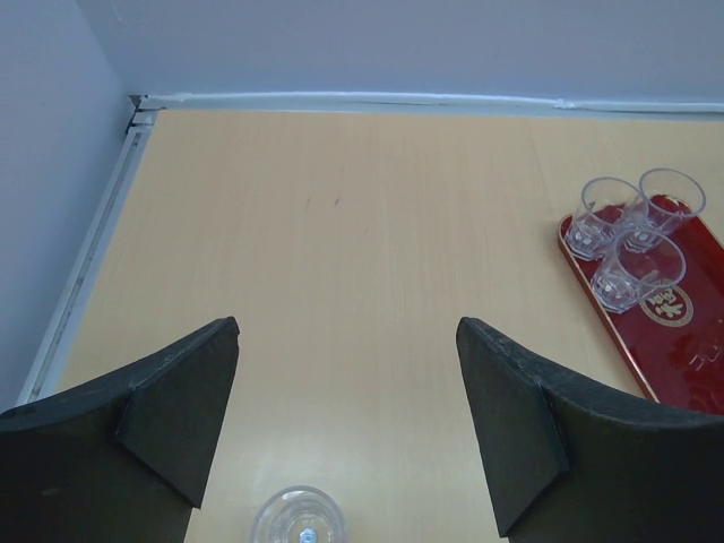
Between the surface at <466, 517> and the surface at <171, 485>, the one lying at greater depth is the surface at <466, 517>.
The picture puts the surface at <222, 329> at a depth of fourteen centimetres.
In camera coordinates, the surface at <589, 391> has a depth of eight centimetres.
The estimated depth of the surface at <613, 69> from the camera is fifty-eight centimetres.
